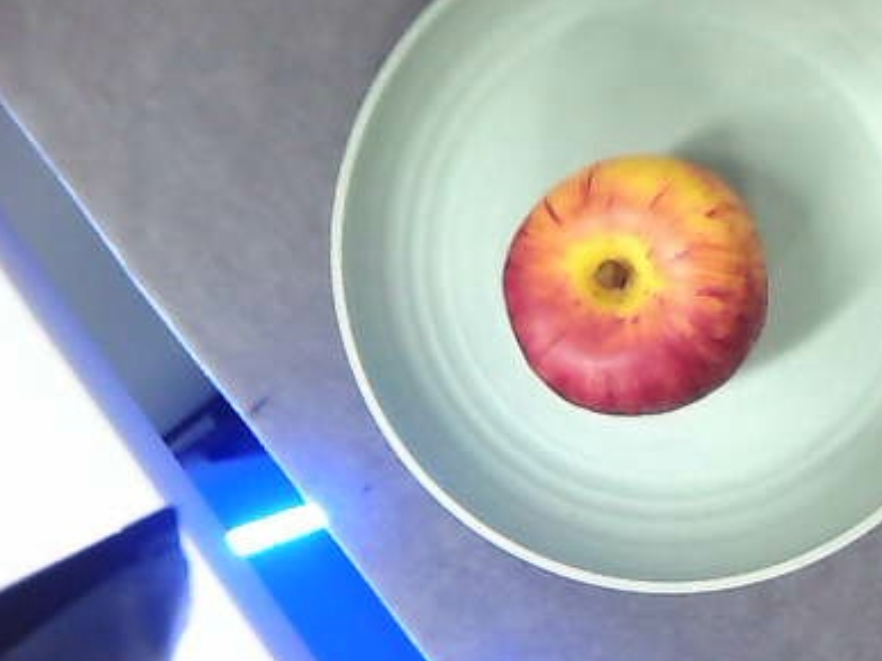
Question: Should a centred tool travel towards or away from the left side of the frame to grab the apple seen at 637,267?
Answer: Away from.

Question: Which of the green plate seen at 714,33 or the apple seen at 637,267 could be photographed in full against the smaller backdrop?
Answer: The apple.

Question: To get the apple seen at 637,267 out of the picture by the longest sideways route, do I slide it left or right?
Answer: Left.

